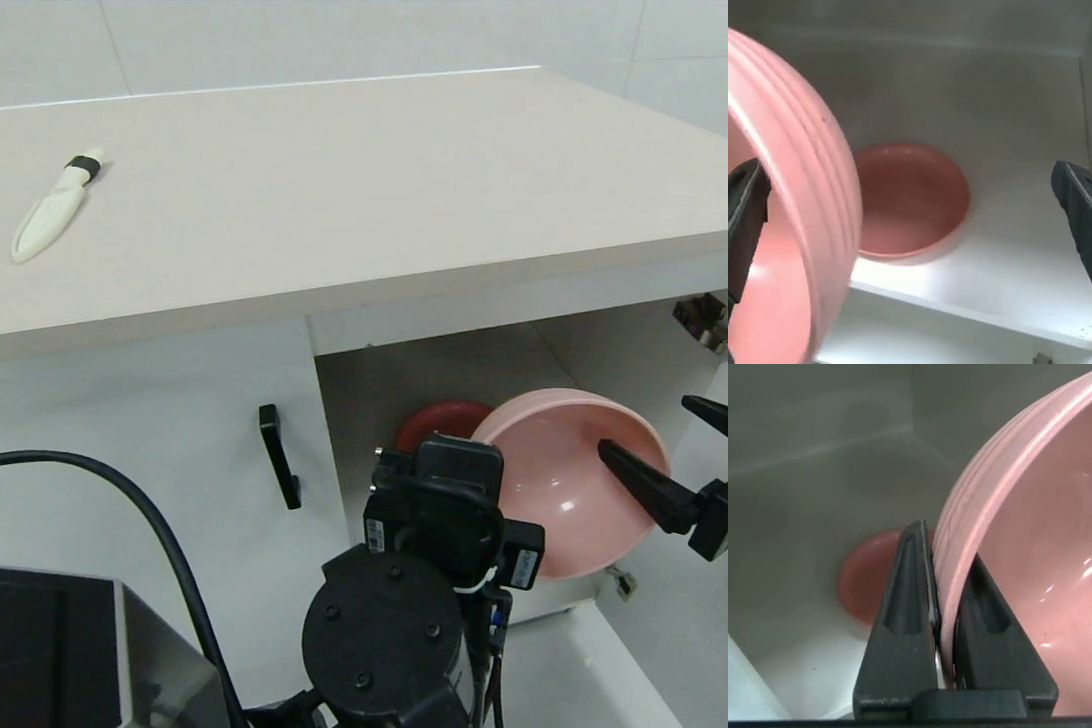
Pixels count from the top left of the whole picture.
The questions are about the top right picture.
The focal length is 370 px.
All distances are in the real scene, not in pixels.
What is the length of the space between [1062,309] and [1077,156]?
0.22 metres

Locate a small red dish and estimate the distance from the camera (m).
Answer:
(905, 201), 0.423 m

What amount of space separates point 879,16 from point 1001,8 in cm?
20.9

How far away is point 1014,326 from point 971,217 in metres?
0.13

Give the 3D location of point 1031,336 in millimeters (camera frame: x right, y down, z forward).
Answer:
(102, 131, 322)

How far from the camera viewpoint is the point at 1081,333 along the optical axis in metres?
0.32

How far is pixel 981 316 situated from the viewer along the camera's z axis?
33.4 cm

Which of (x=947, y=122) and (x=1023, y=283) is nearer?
(x=1023, y=283)

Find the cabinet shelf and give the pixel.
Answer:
(1002, 283)

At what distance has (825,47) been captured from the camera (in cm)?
68.8

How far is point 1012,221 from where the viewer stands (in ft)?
1.36

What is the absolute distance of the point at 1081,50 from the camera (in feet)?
2.00

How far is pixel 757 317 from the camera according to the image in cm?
16.6

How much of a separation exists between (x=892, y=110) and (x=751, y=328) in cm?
45.4

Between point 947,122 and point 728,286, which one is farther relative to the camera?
point 947,122

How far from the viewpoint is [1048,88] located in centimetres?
59.9

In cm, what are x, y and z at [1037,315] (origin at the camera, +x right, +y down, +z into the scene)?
(11.3, 11.9, 33.7)

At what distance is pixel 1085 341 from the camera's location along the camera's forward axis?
1.026ft

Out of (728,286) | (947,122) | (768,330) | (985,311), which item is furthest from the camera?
(947,122)
